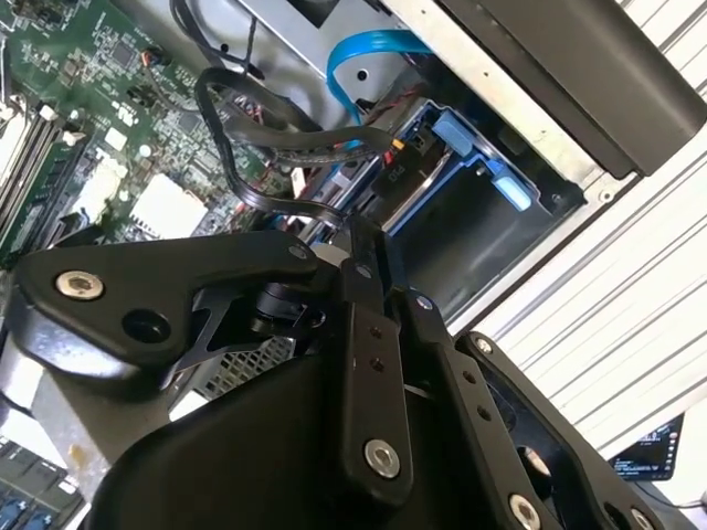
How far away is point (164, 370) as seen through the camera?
0.07 meters

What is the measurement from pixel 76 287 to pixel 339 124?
259 mm

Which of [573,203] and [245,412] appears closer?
[245,412]

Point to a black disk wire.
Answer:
(250, 190)

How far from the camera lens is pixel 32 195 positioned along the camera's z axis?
316 millimetres

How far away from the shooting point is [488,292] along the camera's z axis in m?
0.18

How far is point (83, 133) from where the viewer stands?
0.32 m

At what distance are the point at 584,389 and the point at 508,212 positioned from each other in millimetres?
243

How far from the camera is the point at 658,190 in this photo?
12.05 inches

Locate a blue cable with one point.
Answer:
[369, 49]

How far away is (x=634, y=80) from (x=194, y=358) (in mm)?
158

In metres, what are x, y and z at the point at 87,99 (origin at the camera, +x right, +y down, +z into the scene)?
(-0.188, -0.116, 0.308)

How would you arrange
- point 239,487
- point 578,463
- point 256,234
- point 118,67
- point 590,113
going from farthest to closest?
point 118,67 → point 590,113 → point 256,234 → point 578,463 → point 239,487

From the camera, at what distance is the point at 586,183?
0.15 meters

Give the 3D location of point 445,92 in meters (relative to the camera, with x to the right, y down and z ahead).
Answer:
(0.035, -0.064, 0.164)

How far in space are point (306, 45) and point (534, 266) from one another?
14.7 cm

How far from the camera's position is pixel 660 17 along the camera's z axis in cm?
26.6

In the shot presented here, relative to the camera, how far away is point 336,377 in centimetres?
8.3

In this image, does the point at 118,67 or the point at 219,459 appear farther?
the point at 118,67
